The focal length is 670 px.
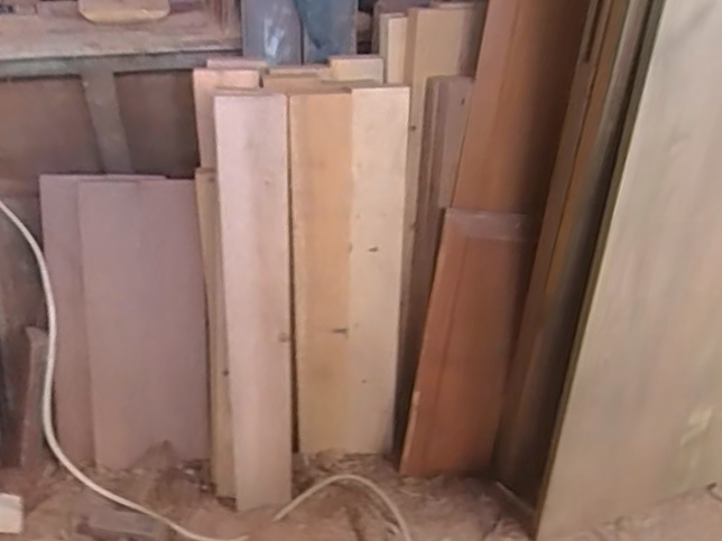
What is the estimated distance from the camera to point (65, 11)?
1.151 m

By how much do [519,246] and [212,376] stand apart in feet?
1.979

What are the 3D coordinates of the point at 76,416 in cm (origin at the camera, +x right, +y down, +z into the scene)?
(-56.5, 29.0, 132.3)

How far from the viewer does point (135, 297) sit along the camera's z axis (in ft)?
4.393

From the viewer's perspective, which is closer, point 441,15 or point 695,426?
point 441,15

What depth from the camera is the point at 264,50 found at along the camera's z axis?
1.214 m

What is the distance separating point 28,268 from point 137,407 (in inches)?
13.90

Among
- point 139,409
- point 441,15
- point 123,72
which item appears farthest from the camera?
point 139,409

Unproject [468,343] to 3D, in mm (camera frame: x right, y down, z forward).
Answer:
(207, 141, 1290)

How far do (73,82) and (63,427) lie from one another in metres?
0.673

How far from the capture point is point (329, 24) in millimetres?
1236

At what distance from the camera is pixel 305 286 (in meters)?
1.228

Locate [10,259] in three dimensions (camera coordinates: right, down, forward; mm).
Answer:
(-693, -22, 1316)

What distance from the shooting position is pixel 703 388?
1.220 meters

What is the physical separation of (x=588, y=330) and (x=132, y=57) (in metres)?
0.946

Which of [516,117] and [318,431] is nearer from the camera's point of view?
[516,117]

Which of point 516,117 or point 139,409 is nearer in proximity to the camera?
point 516,117

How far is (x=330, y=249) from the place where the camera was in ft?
3.909

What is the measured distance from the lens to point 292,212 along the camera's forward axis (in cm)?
113.2

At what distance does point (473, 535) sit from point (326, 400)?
395mm

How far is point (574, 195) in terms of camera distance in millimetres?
1070

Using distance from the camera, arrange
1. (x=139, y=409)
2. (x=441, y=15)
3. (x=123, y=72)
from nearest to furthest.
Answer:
(x=441, y=15), (x=123, y=72), (x=139, y=409)
